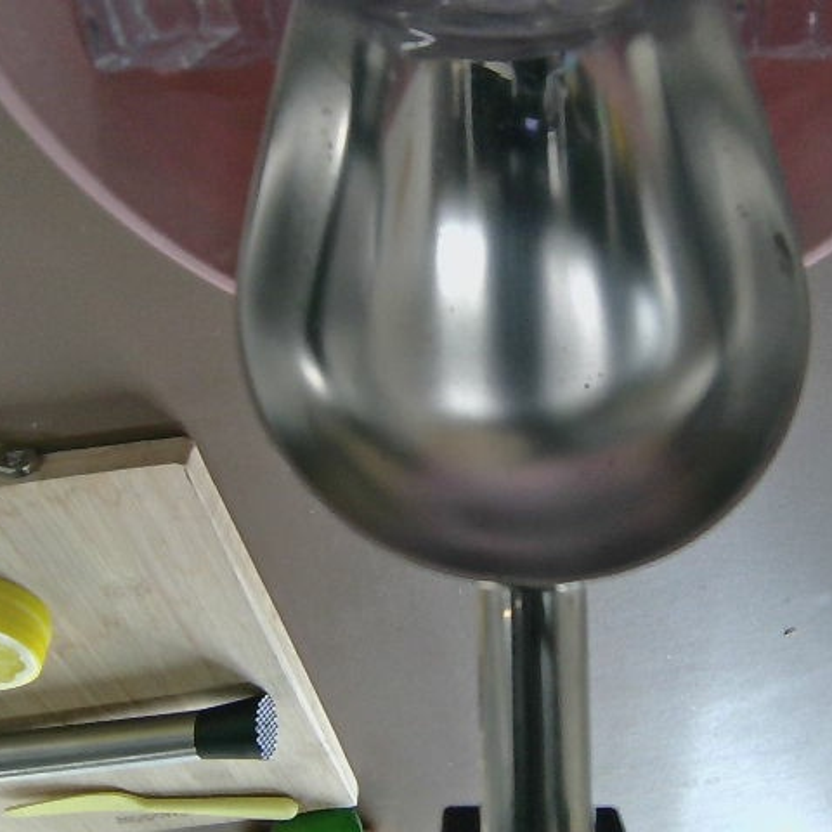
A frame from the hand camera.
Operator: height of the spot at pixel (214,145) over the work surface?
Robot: 69mm
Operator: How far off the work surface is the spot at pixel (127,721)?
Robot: 25mm
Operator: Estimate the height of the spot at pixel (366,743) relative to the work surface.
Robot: 0mm
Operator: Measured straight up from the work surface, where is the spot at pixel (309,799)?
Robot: 18mm
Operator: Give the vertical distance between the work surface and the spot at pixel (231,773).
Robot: 18mm
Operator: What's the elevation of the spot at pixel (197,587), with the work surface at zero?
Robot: 16mm
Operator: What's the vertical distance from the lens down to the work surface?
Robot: 238mm
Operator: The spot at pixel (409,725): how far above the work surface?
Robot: 0mm
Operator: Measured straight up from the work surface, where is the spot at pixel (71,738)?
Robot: 32mm
